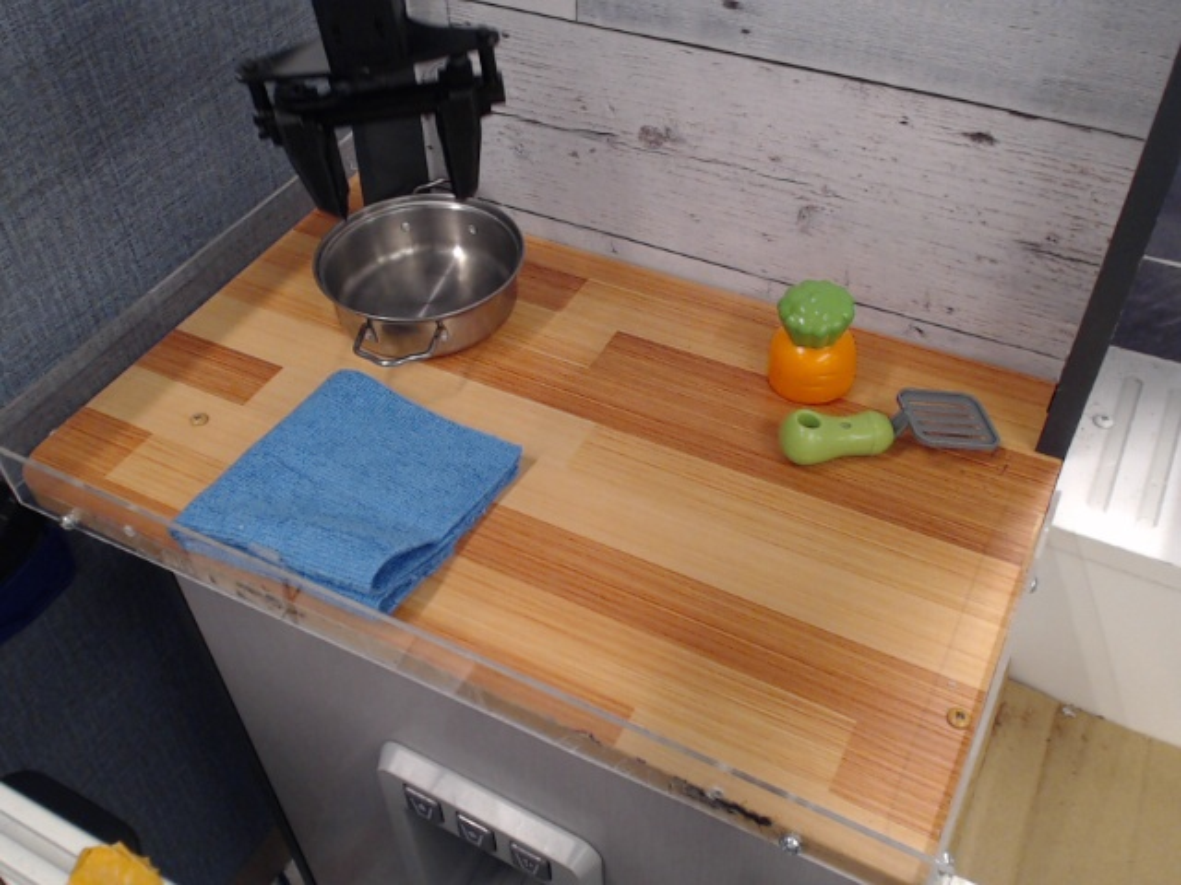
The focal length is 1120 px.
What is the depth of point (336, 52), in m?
0.42
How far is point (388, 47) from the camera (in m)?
0.42
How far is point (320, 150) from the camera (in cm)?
45.0
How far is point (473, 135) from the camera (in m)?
0.45
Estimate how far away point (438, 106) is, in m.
0.45
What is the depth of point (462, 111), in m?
0.45
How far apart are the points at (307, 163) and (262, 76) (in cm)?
3.7
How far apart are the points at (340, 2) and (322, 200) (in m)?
0.09
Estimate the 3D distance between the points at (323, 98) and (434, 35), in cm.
5.2
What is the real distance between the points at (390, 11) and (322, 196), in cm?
8.5
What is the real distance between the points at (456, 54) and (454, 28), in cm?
1.7
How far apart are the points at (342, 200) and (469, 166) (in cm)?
5.9
